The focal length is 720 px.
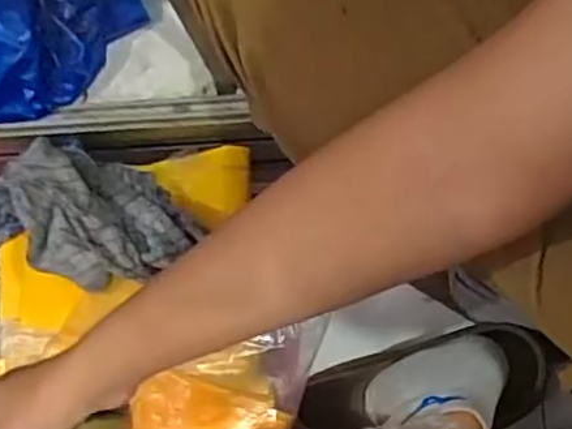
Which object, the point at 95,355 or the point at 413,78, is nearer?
the point at 413,78

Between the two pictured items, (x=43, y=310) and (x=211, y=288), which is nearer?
(x=211, y=288)

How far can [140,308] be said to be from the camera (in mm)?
393

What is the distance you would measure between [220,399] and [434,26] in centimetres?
32.1

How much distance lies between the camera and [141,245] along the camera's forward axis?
575mm

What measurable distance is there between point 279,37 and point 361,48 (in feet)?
0.124

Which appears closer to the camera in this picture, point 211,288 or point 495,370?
point 211,288

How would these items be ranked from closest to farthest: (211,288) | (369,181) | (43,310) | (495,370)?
(369,181) < (211,288) < (495,370) < (43,310)

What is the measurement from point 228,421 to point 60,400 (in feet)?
0.446

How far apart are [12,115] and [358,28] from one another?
390 mm

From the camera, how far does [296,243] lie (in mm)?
341

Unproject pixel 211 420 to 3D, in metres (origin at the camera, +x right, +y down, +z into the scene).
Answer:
(-0.051, 0.149, 0.526)

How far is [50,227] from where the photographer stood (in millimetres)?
572

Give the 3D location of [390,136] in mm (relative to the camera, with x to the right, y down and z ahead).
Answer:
(45, -32, 304)

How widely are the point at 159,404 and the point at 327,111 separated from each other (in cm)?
27.9

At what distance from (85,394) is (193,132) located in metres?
0.271

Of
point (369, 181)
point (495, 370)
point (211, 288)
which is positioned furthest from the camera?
point (495, 370)

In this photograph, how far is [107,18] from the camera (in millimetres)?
649

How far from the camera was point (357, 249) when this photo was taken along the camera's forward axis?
1.090ft

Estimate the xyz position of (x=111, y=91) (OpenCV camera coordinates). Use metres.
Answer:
(-0.138, -0.099, 0.660)

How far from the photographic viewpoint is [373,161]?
1.014 ft

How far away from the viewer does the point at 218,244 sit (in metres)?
0.365

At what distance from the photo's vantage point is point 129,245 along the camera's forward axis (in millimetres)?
567
